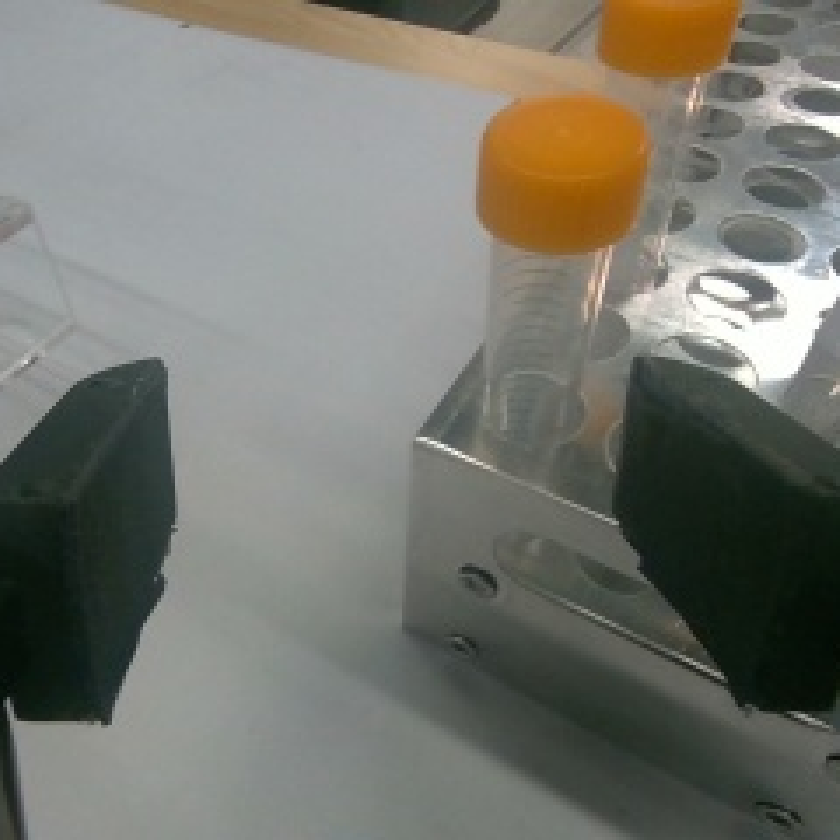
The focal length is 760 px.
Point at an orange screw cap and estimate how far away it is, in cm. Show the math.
Position in the image: (666, 36)
Edges: (600, 38), (733, 38)
Apparent size = 733 - 600 = 133 px
Physical size ≈ 2.0 cm
Depth = focal length × physical size / apparent size = 760 × 2.0 / 133 = 11.4 cm
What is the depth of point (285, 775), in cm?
16.5
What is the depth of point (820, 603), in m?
0.07
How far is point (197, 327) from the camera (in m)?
0.26
